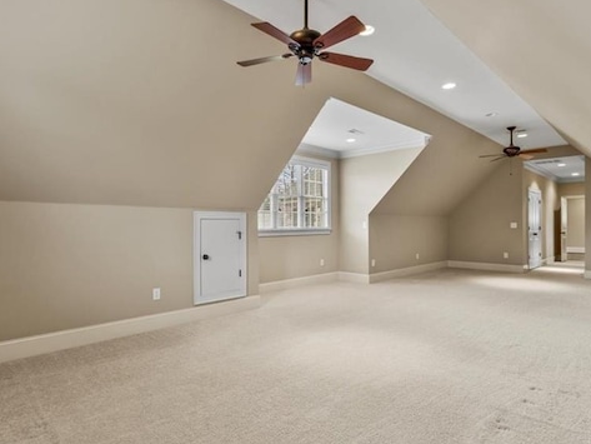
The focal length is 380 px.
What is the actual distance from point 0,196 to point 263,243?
3751mm

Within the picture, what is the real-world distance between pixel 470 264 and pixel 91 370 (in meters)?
8.95

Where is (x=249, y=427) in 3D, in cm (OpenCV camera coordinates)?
(-27, 119, 217)

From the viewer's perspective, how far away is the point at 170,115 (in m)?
3.51

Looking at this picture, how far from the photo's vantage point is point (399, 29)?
3275 millimetres

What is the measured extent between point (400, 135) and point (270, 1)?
4.01m

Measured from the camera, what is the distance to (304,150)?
22.8 feet

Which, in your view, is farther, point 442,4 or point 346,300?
point 346,300

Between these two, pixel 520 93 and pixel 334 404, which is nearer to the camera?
pixel 334 404

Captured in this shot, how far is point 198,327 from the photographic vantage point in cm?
432

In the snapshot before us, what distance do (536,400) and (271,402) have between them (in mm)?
1748

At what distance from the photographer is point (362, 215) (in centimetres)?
745

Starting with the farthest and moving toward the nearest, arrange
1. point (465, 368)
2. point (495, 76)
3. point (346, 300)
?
point (346, 300), point (495, 76), point (465, 368)

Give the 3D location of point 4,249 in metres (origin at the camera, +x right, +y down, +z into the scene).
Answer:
(-2.58, 0.24, 3.29)

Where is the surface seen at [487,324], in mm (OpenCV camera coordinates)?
(2224, 1185, 4376)

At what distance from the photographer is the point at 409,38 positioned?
135 inches

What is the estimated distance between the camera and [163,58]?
3.00 meters

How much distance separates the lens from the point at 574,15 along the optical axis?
1523 mm

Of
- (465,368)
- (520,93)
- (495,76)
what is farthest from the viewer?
(495,76)

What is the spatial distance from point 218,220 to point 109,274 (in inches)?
58.2

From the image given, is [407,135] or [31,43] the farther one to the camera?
[407,135]

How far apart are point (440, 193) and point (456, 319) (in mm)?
4483

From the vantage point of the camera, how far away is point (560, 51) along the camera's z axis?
201 centimetres
